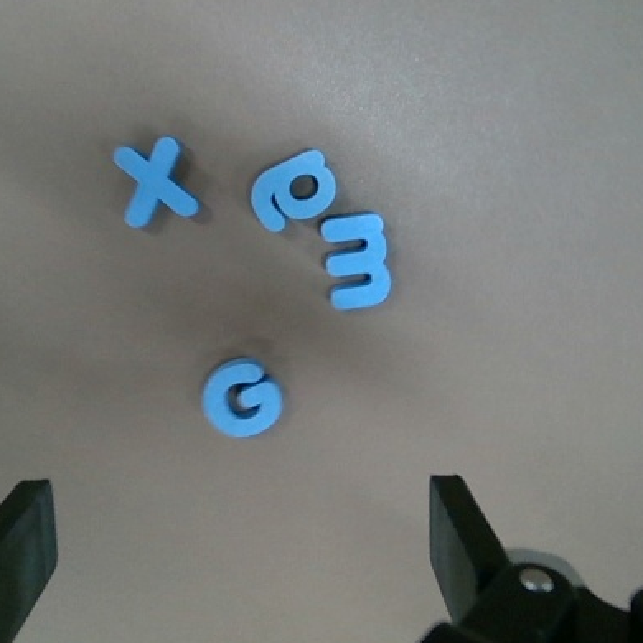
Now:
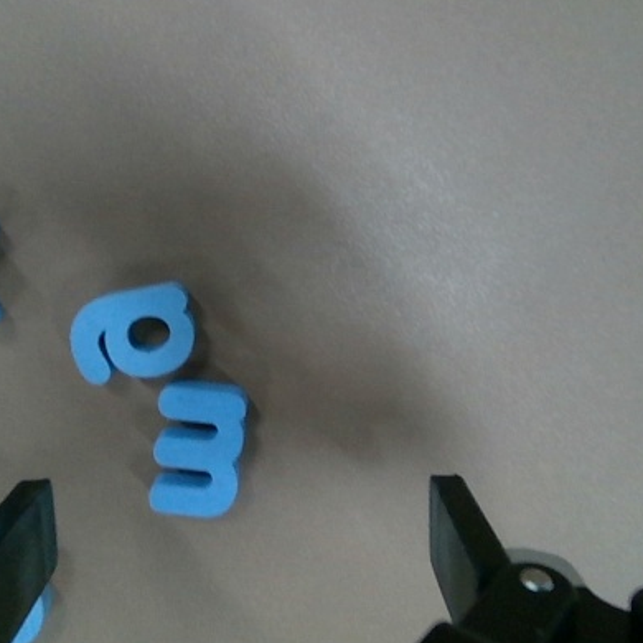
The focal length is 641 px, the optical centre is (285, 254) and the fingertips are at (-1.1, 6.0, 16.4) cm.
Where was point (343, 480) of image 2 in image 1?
[458, 274]
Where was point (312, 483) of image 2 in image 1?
[439, 272]
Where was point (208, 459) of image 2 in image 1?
[366, 264]
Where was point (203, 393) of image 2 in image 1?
[351, 218]
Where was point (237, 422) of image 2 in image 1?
[379, 233]
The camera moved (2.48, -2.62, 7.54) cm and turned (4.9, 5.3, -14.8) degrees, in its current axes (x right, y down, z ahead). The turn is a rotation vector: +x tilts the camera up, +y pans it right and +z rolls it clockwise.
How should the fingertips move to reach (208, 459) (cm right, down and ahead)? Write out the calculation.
In image 1: (366, 264)
Lens distortion: small
With the camera's turn undone = (366, 264) rotated by (-4.9, -5.3, 14.8) degrees = (295, 331)
Shift in y = 331 - 459 = -128 px
Pixels from centre = 331 - 254 = 77 px
Depth = (focal length * move down - pixels from centre * move ahead) / shift = (641 * (-2.62) - 77 * 7.54) / (-128) = (-1679.42 - 580.58) / (-128) = -2260 / (-128) = 17.7 cm
Right of the camera = (x - centre x) * depth / focal length = (208 - 285) * 17.7 / 641 = -2.1 cm
Down from the camera = (y - centre y) * depth / focal length = (459 - 254) * 17.7 / 641 = 5.7 cm
Offset = (right, down, depth) - fingertips = (-2.1, 5.7, 17.7) - (-1.1, 6.0, 16.4) = (-1.0, -0.3, 1.3) cm
Would the fingertips close on that exact spot? maybe
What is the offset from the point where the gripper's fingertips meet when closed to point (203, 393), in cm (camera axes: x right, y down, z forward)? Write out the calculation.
In image 1: (351, 218)
Lens distortion: small
With the camera's turn undone = (351, 218) rotated by (-4.9, -5.3, 14.8) degrees = (292, 283)
Shift in y = 283 - 393 = -110 px
Pixels from centre = 283 - 254 = 29 px
Depth = (focal length * move down - pixels from centre * move ahead) / shift = (641 * (-2.62) - 29 * 7.54) / (-110) = (-1679.42 - 218.66) / (-110) = -1898.08 / (-110) = 17.3 cm
Right of the camera = (x - centre x) * depth / focal length = (203 - 285) * 17.3 / 641 = -2.2 cm
Down from the camera = (y - centre y) * depth / focal length = (393 - 254) * 17.3 / 641 = 3.8 cm
Offset = (right, down, depth) - fingertips = (-2.2, 3.8, 17.3) - (-1.1, 6.0, 16.4) = (-1.1, -2.2, 0.9) cm
Would the fingertips close on that exact spot? no
